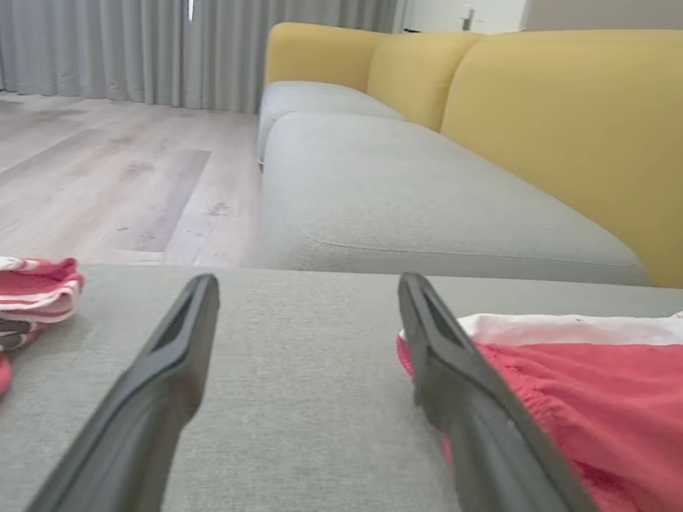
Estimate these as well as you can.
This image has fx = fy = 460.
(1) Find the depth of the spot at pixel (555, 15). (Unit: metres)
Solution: 1.57 metres
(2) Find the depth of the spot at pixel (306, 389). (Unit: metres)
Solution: 0.27 metres
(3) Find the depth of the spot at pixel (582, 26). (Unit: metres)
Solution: 1.43 metres
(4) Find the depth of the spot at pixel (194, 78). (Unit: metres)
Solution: 3.37 metres
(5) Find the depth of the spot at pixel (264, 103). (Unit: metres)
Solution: 2.25 metres
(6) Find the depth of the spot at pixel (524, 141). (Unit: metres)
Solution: 1.13 metres
